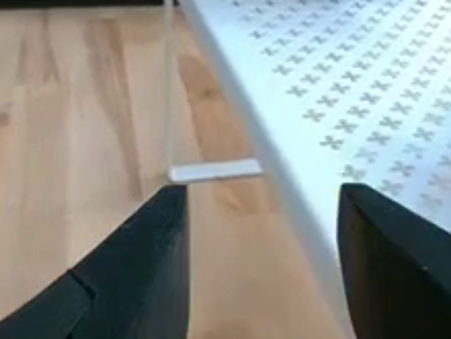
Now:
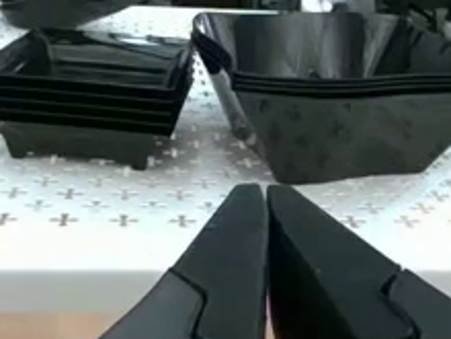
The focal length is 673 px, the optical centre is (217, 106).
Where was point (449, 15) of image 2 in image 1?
out of view
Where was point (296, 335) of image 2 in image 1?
on the gripper
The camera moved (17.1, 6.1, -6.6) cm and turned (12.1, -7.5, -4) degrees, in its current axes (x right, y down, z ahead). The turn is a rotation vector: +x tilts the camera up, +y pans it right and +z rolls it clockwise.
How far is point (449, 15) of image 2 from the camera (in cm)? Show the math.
Same point in image 1: out of view, so can't triangulate
Depth ≈ 433.7 cm
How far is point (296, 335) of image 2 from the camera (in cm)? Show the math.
Same point in image 1: it moves with the camera, so can't triangulate
Depth ≈ 9.1 cm
